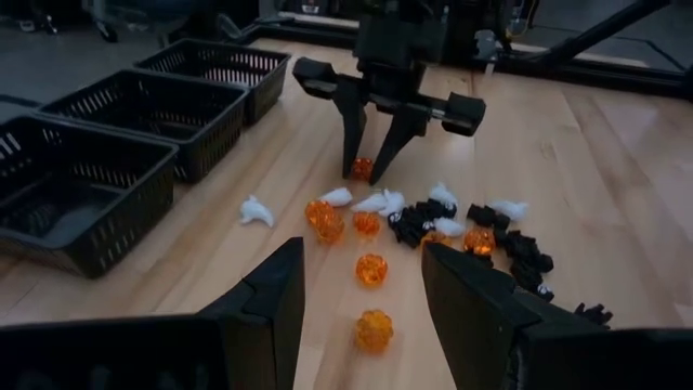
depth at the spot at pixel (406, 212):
29.0 cm
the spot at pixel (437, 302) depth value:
9.5 cm
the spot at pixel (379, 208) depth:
30.0 cm
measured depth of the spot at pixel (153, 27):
201.3 cm
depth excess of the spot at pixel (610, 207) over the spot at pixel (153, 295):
9.5 cm
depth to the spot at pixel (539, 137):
41.6 cm
